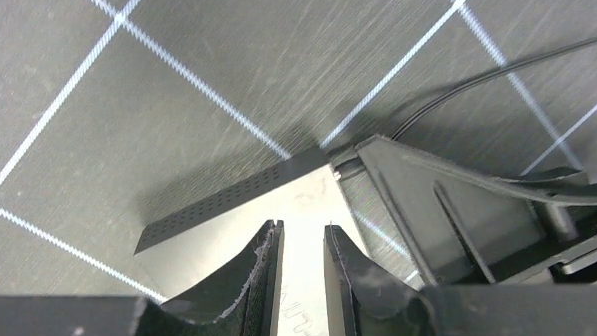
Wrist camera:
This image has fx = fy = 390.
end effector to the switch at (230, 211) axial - 0.9 in
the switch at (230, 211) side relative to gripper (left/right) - Left
